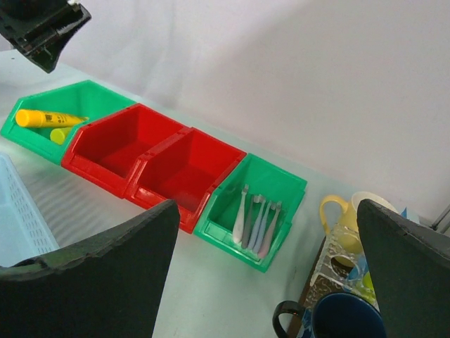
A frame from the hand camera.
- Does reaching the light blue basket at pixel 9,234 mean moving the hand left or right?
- Left!
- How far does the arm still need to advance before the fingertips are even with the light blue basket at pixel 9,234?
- Looks like 9.8 centimeters.
